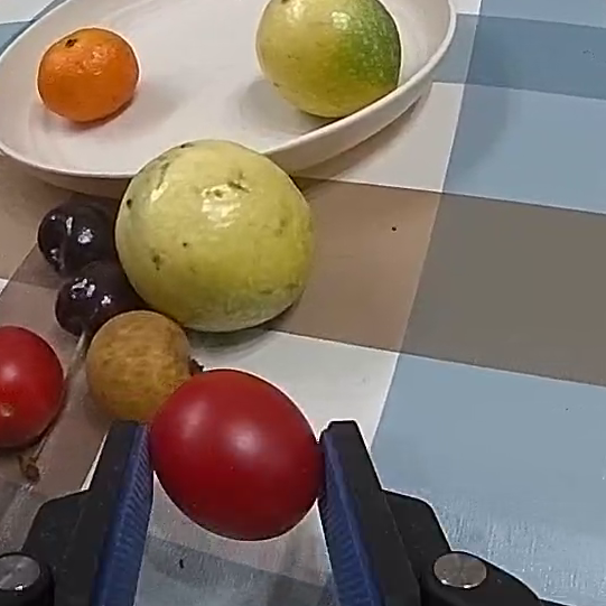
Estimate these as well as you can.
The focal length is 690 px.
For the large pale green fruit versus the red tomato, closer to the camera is the red tomato.
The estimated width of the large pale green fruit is 46 millimetres.
